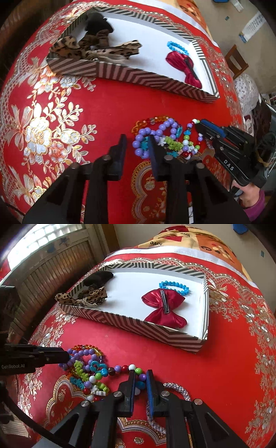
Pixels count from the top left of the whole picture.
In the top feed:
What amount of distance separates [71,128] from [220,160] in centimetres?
20.5

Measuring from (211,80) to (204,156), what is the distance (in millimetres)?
179

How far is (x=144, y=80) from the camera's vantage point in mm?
149

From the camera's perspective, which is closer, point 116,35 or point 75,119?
point 75,119

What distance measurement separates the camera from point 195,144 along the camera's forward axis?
0.557 ft

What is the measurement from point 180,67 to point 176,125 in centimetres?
13.4

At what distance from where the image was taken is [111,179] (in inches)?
2.57

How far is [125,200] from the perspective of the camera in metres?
0.109

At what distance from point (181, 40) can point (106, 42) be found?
26.3 centimetres

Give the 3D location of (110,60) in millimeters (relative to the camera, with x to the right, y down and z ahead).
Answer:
(-40, -79, 144)

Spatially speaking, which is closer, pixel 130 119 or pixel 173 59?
pixel 130 119

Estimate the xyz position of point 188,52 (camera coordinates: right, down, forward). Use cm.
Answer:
(16.1, -18.6, 26.1)

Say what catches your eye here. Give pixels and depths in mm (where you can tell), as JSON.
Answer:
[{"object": "purple beads", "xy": [143, 136], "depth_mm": 130}, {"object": "box", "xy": [121, 72], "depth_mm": 132}, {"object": "wooden chair", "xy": [236, 60]}]

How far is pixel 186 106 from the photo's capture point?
188 millimetres

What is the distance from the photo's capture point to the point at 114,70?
0.418 feet

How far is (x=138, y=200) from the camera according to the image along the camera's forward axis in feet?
0.374

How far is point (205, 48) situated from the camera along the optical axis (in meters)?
0.320

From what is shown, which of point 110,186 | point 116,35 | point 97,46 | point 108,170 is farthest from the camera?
point 116,35
